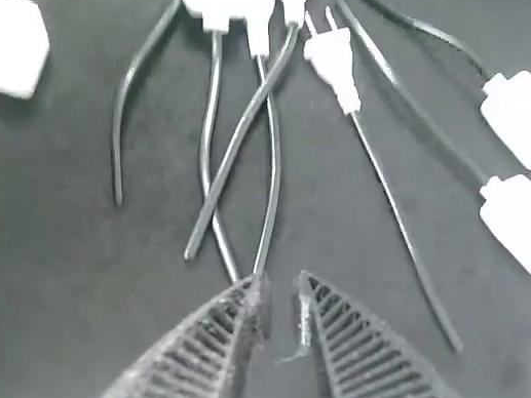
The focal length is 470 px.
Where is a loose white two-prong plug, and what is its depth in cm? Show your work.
Location: (332, 58)
Edge pixels: (311, 64), (352, 58)
Apparent span = sqrt((352 - 311)^2 + (64 - 58)^2) = 41 px
Actual span: about 2.2 cm
Depth = focal length * actual span / apparent span = 470 * 2.2 / 41 = 25.2 cm
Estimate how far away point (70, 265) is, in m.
0.186
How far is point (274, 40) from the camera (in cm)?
24.0
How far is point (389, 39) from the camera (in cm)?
26.3
